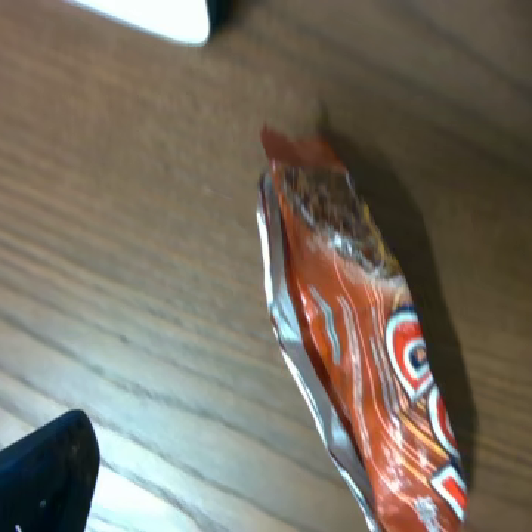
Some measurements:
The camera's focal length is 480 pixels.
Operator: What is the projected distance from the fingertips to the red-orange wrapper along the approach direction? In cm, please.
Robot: approx. 7.8 cm
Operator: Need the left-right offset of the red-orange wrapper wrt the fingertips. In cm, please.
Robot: 0.8 cm to the right
